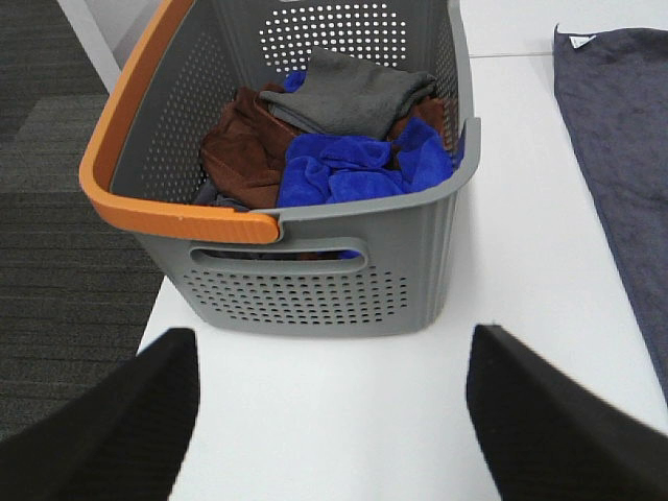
| measured depth of the point at 72,74 | 198.1 centimetres |
| 3D dist the point at 541,84 to the point at 408,414 | 44.3 centimetres |
| farther from viewpoint the point at 593,439 vs the point at 408,414 | the point at 408,414 |
| the point at 430,355 range from camera | 43.1 centimetres |
| the point at 65,269 distance to camera | 140.9 centimetres |
| the point at 541,84 vs the point at 234,165 nearer | the point at 234,165 |
